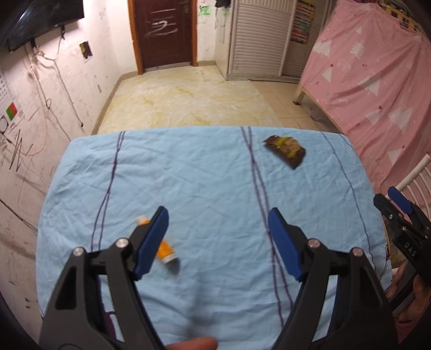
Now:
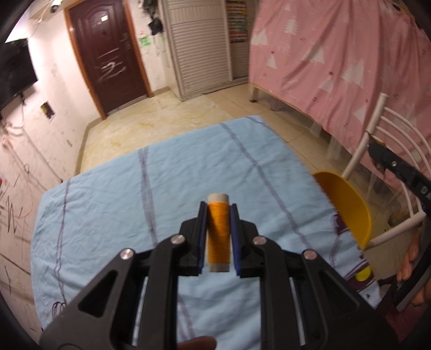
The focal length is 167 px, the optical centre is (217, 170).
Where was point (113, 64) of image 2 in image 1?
[165, 23]
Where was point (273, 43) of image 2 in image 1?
[335, 57]
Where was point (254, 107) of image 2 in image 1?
[296, 110]
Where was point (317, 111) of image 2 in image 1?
[356, 136]
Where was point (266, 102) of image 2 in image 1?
[308, 108]
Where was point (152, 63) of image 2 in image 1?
[206, 34]
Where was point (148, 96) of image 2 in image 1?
[192, 64]
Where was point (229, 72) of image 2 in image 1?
[280, 67]
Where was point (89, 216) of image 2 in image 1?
[165, 196]
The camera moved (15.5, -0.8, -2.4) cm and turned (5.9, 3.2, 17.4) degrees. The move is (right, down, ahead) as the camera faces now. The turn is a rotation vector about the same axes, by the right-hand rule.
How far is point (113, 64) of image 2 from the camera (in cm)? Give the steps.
Same point in image 1: (165, 23)
Lens distortion: too large to triangulate
Depth by eye ≈ 163.8 cm
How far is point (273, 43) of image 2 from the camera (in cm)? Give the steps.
Same point in image 1: (335, 57)
Lens distortion: too large to triangulate
Depth by eye ≈ 113.1 cm
